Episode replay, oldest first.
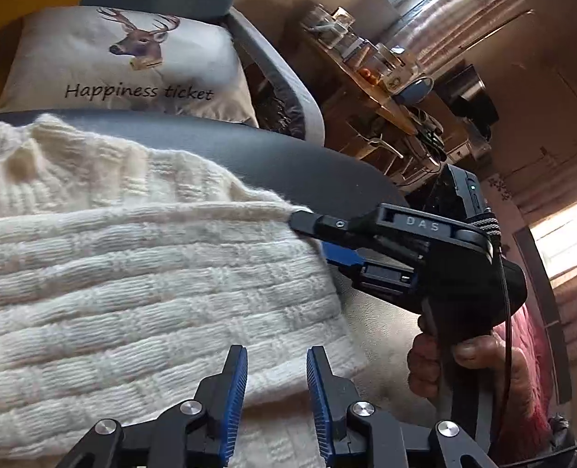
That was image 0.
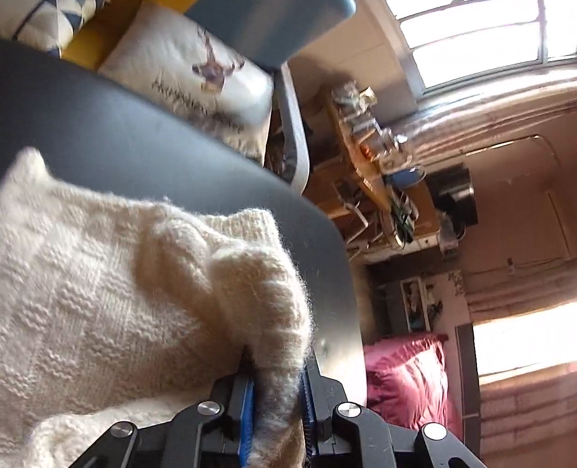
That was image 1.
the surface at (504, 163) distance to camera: 74 inches
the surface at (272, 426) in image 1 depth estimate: 3 inches
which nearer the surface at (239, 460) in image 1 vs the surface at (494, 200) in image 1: the surface at (239, 460) in image 1
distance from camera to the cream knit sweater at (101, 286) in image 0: 5 inches
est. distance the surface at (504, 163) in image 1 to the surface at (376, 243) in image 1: 56 inches
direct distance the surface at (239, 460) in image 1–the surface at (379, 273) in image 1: 116 inches
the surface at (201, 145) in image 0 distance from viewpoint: 10 inches
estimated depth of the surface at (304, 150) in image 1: 30 inches
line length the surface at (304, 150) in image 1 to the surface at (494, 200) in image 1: 104 inches
